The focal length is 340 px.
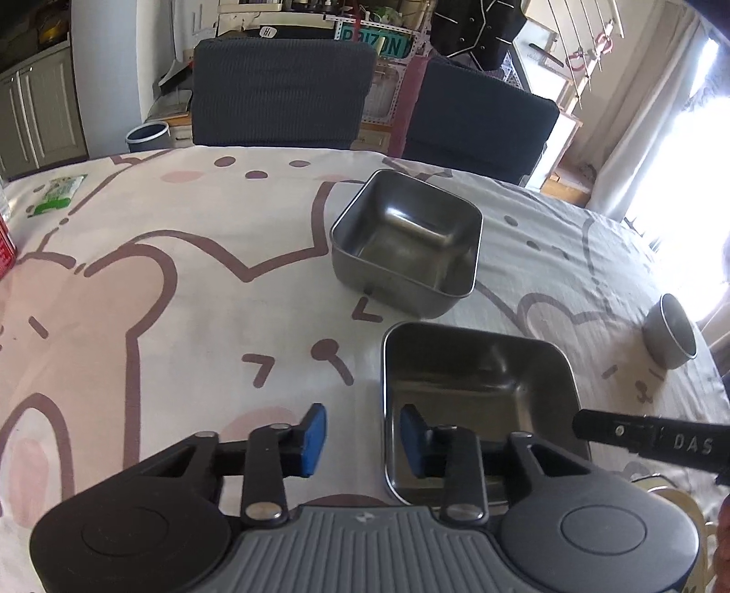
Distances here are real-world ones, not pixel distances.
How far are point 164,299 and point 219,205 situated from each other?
4.65 inches

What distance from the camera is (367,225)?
0.296 meters

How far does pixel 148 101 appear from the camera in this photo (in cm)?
131.6

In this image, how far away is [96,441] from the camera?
0.155 meters

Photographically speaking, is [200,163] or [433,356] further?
[200,163]

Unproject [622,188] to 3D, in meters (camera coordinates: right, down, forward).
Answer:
(1.975, -1.108, 1.870)

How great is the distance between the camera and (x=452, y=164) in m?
0.857

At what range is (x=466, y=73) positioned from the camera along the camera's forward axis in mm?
618

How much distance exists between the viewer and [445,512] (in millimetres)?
60

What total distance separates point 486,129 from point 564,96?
1483 mm

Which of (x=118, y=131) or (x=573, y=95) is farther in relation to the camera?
(x=573, y=95)

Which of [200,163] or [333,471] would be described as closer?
[333,471]

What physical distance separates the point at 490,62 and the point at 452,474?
196.9 centimetres

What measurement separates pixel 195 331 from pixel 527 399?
0.772 feet

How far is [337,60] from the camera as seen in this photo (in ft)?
1.763

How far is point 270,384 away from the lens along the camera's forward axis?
205mm

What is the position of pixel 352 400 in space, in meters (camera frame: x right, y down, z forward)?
(-0.007, 0.042, 0.211)

